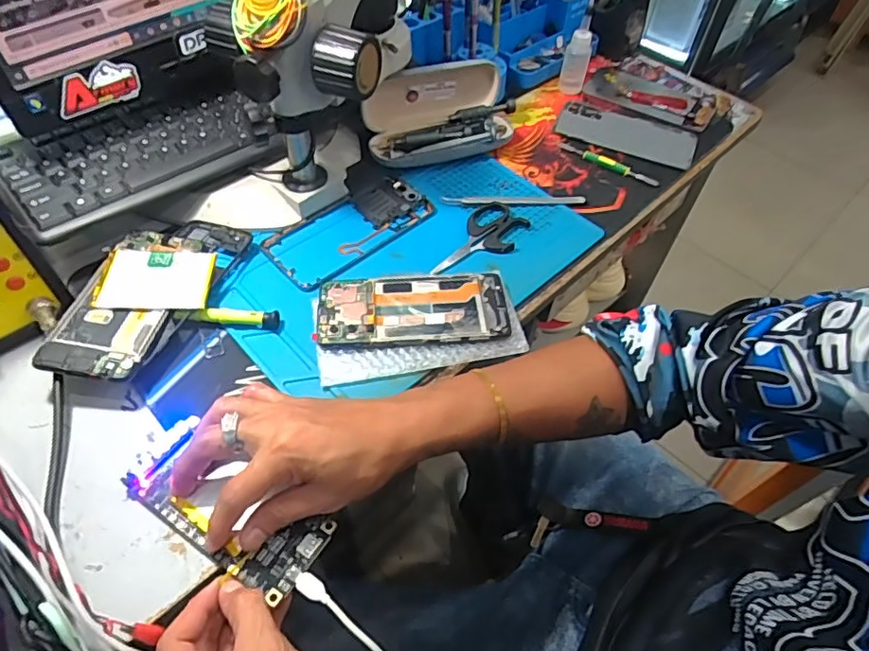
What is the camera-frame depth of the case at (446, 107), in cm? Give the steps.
Opposite edges: (370, 131), (506, 104)
Physical span across the view ≈ 15.1 cm
Span in pixels = √((506 - 370)² + (131 - 104)²) = 139 px
Focal length ≈ 550 px
Distance from the camera = focal length × physical span / span in pixels = 550 × 15.1 / 139 = 59.7 cm
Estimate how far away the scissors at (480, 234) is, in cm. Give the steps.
Opposite edges: (430, 273), (529, 222)
Physical span across the view ≈ 10.8 cm
Span in pixels = √((529 - 430)² + (273 - 222)²) = 111 px
Distance from the camera = focal length × physical span / span in pixels = 550 × 10.8 / 111 = 53.5 cm
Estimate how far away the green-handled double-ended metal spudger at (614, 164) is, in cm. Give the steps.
Opposite edges: (559, 144), (659, 184)
Physical span across the view ≈ 12.1 cm
Span in pixels = √((659 - 559)² + (184 - 144)²) = 108 px
Distance from the camera = focal length × physical span / span in pixels = 550 × 12.1 / 108 = 61.6 cm
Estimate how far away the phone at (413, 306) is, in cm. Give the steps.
Opposite edges: (316, 313), (510, 307)
Physical span across the view ≈ 16.8 cm
Span in pixels = √((510 - 316)² + (313 - 307)²) = 194 px
Distance from the camera = focal length × physical span / span in pixels = 550 × 16.8 / 194 = 47.6 cm
